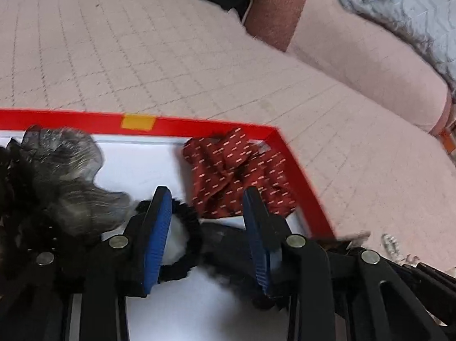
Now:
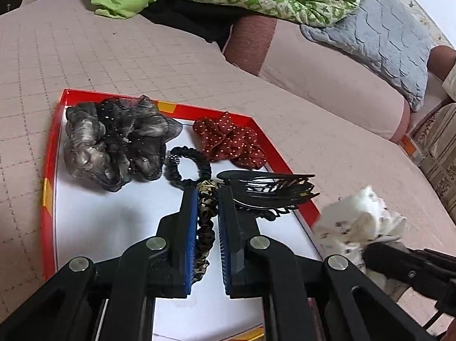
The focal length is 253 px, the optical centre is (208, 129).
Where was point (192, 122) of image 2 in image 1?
[183, 141]
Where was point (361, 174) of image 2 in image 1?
[406, 190]
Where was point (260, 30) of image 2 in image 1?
out of view
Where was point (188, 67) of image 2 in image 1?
[194, 44]
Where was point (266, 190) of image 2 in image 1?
hidden
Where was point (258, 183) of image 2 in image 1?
hidden
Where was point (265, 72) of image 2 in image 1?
[295, 48]
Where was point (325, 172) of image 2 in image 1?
[369, 196]
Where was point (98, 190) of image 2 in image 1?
hidden
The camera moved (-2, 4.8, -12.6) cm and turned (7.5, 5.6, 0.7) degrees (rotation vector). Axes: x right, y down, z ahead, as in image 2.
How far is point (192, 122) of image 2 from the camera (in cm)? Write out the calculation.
Match in image 1: (183, 141)
Lens distortion: small
With the camera's turn undone = (183, 141) rotated by (-7.5, -5.6, -0.7) degrees = (157, 176)
Parallax in y = 176 − 122 = 54 px
Pixels from centre = 176 − 129 = 47 px
Depth = (focal length × move down − pixels from centre × move ahead) / parallax = (253 × 4.8 − 47 × (-12.6)) / 54 = (1214.4 − (-592.2)) / 54 = 1806.6 / 54 = 33.5 cm
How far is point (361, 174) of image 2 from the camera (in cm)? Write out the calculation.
Match in image 1: (406, 190)
Lens distortion: too large to triangulate
Depth ≈ 46.8 cm
